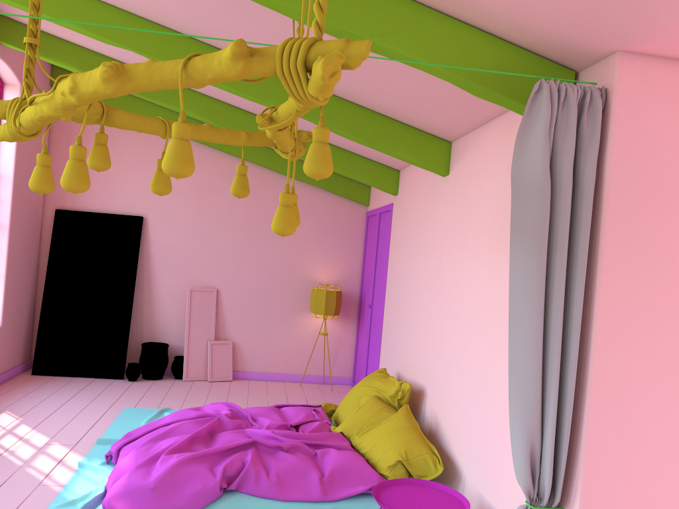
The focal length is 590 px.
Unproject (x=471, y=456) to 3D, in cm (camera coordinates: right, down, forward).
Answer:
(90, 134, 403)

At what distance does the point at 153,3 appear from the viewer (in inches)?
167

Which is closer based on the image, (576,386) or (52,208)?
(576,386)

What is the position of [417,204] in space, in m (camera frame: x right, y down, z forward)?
(0.79, -0.57, 5.94)

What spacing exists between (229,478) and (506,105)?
2990 millimetres

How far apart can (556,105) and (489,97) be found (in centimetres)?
42

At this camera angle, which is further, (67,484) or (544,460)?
(67,484)

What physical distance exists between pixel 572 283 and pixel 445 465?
2.30m

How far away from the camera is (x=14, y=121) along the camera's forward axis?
2.53 metres

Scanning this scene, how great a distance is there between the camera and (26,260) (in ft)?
25.0

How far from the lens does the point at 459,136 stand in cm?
478

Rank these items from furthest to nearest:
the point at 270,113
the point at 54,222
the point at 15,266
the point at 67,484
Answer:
the point at 54,222
the point at 15,266
the point at 67,484
the point at 270,113

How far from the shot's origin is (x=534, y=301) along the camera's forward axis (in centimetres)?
277

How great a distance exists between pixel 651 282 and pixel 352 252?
6.04 meters

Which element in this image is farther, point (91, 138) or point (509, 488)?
point (91, 138)

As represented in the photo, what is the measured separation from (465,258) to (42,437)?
4.12 meters

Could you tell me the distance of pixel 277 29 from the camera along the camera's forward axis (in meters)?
3.91

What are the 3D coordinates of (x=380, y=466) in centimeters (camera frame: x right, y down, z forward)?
(31, 152, 436)

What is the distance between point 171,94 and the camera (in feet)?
21.1

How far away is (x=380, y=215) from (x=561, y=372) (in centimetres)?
512

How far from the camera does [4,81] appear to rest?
273 inches

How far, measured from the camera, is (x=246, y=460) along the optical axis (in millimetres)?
4124

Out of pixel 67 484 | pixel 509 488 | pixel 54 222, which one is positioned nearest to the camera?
pixel 509 488
